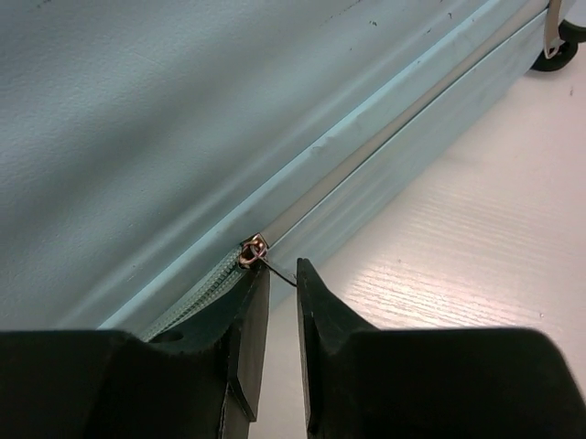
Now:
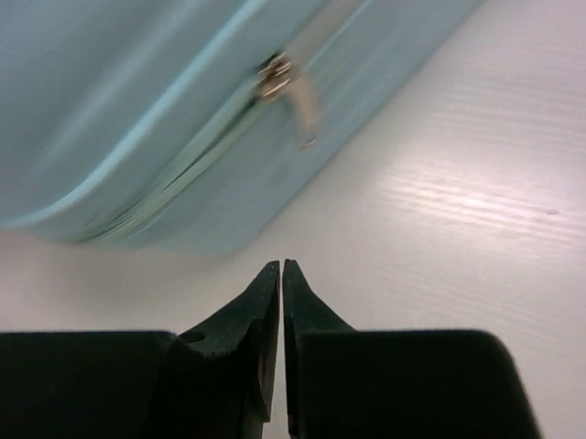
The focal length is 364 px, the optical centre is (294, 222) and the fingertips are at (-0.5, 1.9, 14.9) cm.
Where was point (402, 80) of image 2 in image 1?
[381, 207]
